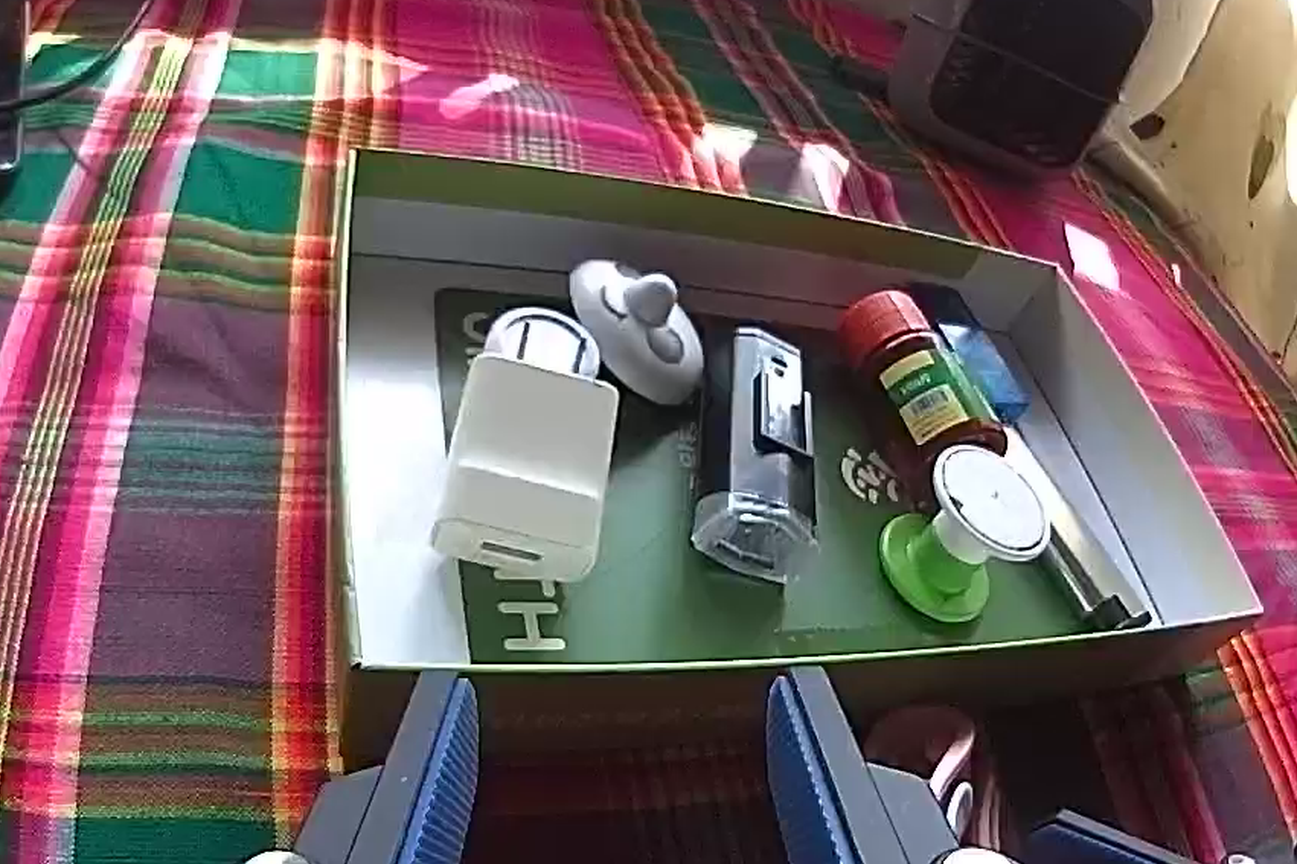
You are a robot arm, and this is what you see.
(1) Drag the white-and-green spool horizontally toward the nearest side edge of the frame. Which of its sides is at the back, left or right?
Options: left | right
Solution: left
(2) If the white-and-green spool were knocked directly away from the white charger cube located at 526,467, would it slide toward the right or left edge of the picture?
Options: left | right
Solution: right
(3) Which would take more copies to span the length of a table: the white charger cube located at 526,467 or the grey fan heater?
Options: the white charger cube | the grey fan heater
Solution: the white charger cube
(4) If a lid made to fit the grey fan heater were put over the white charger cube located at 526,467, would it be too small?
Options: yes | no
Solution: no
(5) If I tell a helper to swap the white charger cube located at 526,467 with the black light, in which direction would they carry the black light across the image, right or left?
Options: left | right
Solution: left
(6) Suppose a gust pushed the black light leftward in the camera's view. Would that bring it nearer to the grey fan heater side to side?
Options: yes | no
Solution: no
